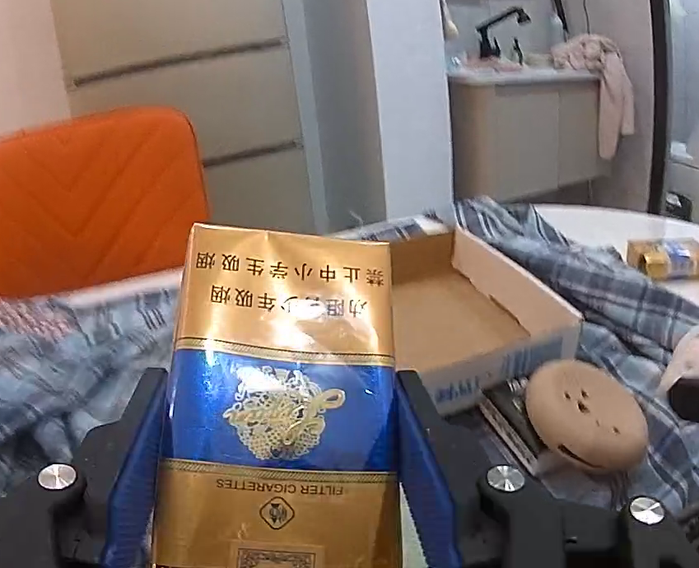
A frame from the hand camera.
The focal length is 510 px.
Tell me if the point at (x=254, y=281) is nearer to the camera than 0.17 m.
Yes
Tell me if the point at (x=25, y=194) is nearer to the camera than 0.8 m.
Yes
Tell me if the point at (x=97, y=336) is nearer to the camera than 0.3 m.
No
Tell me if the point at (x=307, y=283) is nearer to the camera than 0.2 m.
Yes
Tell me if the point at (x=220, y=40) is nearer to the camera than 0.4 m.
No
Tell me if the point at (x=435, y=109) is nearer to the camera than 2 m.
Yes
